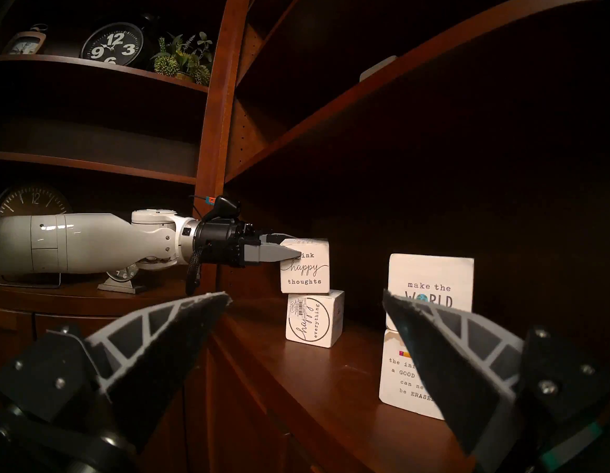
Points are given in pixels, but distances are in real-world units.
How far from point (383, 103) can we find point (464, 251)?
11.52 inches

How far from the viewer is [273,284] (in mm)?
713

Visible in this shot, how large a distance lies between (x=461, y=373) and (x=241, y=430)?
1.419 ft

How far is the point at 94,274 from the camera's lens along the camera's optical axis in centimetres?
77.9

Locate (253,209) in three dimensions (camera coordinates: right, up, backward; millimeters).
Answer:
(-138, 73, -674)

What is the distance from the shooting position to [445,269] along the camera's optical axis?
222mm

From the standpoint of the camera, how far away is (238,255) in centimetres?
37.7

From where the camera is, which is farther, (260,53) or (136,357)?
(260,53)

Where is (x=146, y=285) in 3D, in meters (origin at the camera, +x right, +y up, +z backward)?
(-0.470, -0.146, -0.718)

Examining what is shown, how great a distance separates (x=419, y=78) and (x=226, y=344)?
46.6 cm

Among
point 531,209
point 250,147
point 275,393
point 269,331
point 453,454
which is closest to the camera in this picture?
point 453,454

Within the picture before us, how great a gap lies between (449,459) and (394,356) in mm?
101

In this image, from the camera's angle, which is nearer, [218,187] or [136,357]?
[136,357]

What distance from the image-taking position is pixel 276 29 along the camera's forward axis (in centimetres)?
41.1

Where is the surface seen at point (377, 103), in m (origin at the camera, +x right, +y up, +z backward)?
(0.066, 0.121, -0.220)

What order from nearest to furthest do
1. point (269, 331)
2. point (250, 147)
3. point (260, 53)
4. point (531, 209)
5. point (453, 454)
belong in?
point (453, 454) → point (531, 209) → point (269, 331) → point (260, 53) → point (250, 147)

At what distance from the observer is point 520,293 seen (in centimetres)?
31.6

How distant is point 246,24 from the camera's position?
650 millimetres

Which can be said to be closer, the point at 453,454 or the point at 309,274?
the point at 453,454

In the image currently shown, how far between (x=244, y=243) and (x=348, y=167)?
8.23 inches

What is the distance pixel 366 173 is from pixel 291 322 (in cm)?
28.3

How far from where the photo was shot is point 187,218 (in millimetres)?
420

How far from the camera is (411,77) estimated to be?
6.98 inches
